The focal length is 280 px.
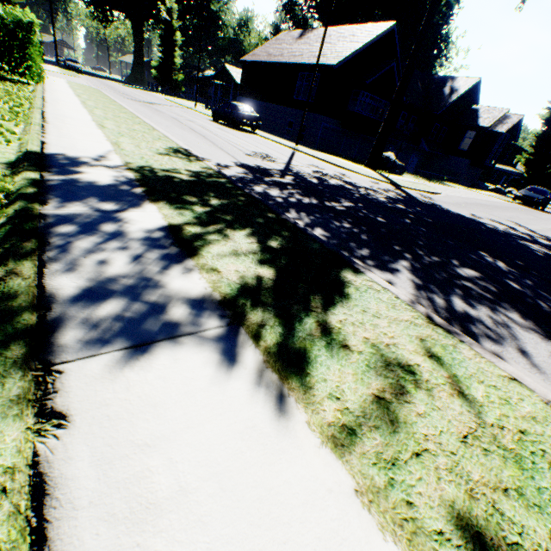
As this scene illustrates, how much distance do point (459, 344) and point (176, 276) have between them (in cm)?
268

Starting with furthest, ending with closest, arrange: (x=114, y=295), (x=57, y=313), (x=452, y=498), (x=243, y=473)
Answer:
(x=114, y=295), (x=57, y=313), (x=452, y=498), (x=243, y=473)

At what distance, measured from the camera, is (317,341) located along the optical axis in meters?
2.14

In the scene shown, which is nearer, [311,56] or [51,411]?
[51,411]

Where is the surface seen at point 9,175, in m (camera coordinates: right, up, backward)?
(-3.56, 1.34, -3.69)

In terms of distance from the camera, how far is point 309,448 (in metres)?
1.42

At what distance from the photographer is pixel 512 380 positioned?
2.31 meters

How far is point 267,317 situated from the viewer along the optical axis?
225 cm

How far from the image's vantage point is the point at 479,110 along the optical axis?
32281 mm

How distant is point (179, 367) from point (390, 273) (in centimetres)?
325

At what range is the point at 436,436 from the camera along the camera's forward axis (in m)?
1.66

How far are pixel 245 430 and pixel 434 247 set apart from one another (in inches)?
219

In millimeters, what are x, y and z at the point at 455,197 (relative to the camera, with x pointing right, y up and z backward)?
(10038, 4357, -15406)

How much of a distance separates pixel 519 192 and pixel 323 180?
24030 mm

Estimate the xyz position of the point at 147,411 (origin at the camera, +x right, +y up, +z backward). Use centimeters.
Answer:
(-64, -69, -139)

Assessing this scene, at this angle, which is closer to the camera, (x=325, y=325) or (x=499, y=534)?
(x=499, y=534)

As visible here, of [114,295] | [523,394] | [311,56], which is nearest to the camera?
[114,295]

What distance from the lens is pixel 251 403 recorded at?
61.5 inches

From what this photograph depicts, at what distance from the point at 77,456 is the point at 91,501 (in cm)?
20

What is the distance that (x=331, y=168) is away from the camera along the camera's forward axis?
13.5m

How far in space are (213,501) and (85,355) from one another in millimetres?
1049

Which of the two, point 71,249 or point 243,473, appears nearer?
point 243,473

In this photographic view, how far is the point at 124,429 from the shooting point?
129cm
